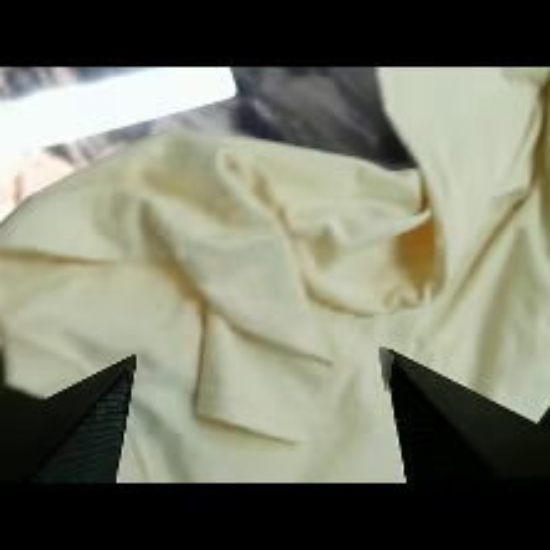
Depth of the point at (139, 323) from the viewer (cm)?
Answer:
36.0 cm
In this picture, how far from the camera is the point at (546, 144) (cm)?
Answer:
55.1 cm
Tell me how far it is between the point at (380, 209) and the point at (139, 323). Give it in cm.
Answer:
20.3 cm
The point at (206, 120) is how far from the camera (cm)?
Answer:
38.8 cm
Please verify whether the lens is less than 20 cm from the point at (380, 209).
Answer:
nope
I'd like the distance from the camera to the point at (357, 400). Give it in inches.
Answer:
17.8 in
